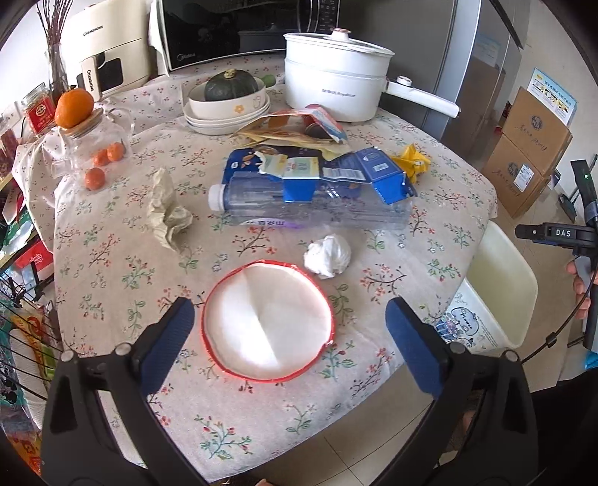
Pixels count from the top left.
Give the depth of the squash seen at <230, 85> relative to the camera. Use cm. about 32.3 cm
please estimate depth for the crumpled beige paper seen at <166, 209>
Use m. about 0.236 m
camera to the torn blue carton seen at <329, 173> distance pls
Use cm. about 24.1 cm
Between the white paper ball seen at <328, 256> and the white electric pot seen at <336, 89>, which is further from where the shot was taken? the white electric pot
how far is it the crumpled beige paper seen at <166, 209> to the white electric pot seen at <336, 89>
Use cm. about 35.6 cm
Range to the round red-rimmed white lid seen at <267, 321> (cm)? about 19.5 cm
